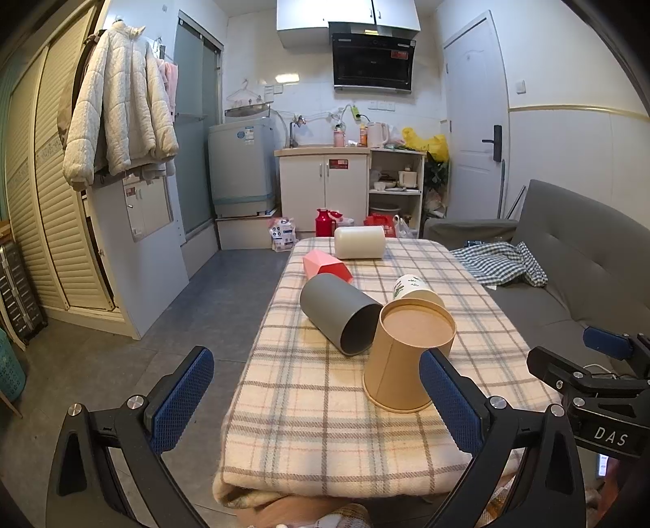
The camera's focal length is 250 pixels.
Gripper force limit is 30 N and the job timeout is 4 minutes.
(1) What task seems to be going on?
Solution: Handling or sorting cups
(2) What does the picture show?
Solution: A room with several cups on a plaid cloth, a grey sofa on the right, a kitchen counter at the back, and black gripper arms in front.
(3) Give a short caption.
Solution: Gripper jaws with blue pads reach toward assorted cups on a cloth-covered surface.
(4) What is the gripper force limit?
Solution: 30 N
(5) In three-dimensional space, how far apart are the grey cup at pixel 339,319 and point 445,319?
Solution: 0.113 m.
